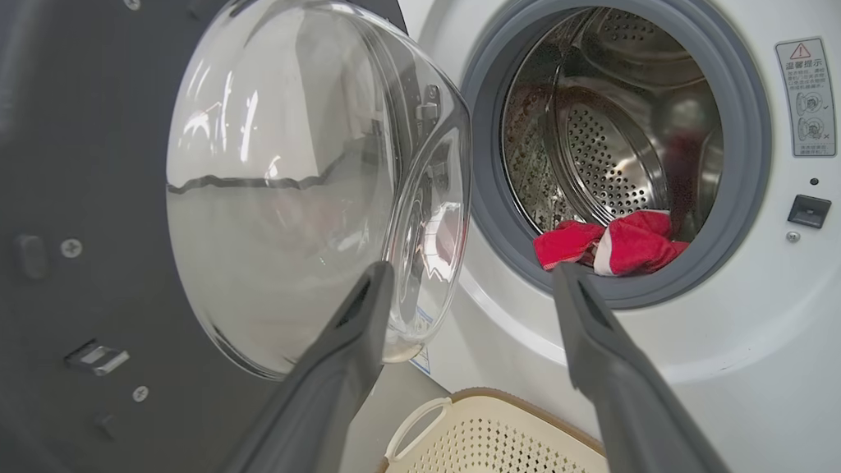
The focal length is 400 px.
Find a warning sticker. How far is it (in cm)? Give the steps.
Pixel: (801, 55)
Edge pixels: (799, 41), (818, 156)
Size in pixels = sqrt((818 - 799)**2 + (156 - 41)**2) = 117 px
Physical size ~ 8.0 cm
Depth = focal length * physical size / size in pixels = 400 * 8.0 / 117 = 27.4 cm
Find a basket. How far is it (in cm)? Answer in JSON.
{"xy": [495, 453], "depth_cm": 58.5}
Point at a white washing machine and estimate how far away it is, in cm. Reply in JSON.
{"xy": [791, 318], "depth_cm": 31.1}
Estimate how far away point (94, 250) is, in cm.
15.8
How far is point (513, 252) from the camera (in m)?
0.515
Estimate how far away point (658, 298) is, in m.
0.389
